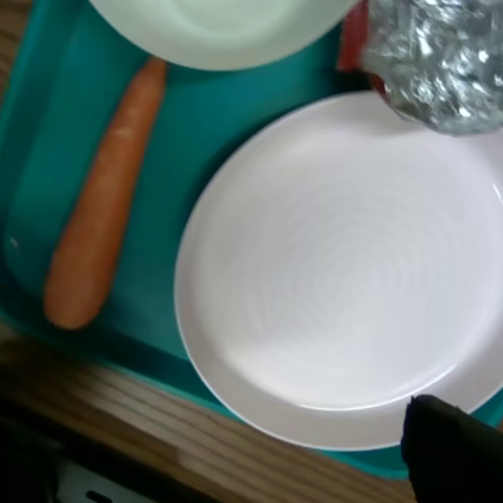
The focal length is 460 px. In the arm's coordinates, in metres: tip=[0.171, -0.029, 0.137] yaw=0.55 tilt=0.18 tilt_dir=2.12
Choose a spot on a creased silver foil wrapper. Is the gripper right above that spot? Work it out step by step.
Creased silver foil wrapper: at (485, 63)
Spot straight below the gripper: (188, 251)
Gap right in the picture ≈ 0.110 m
Gap up in the picture ≈ 0.083 m
Picture right, in the arm's axes = (cos(yaw), sin(yaw)) = (cos(0.55), sin(0.55)) = (0.853, 0.523)
Picture up, in the arm's axes = (-sin(yaw), cos(yaw)) = (-0.523, 0.853)
Move = gap right × picture right + gap up × picture up = 0.110 × (0.853, 0.523) + 0.083 × (-0.523, 0.853) = (0.050, 0.128) m
Goal = tip + move = (0.171, -0.029) + (0.050, 0.128) = (0.221, 0.099) m
Length of the move = √(0.050² + 0.128²) = 0.137 m
Lined up (within 0.02 m)? 0.137 ≥ 0.02, so no
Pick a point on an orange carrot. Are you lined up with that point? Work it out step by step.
Orange carrot: at (87, 250)
Spot straight below the gripper: (188, 251)
Gap right in the picture ≈ -0.047 m
Gap up in the picture ≈ 0.001 m
Picture right, in the arm's axes = (cos(yaw), sin(yaw)) = (cos(0.55), sin(0.55)) = (0.853, 0.523)
Picture up, in the arm's axes = (-sin(yaw), cos(yaw)) = (-0.523, 0.853)
Move = gap right × picture right + gap up × picture up = -0.047 × (0.853, 0.523) + 0.001 × (-0.523, 0.853) = (-0.041, -0.024) m
Goal = tip + move = (0.171, -0.029) + (-0.041, -0.024) = (0.130, -0.053) m
Length of the move = √((-0.041)² + (-0.024)²) = 0.048 m
Lined up (within 0.02 m)? 0.048 ≥ 0.02, so no
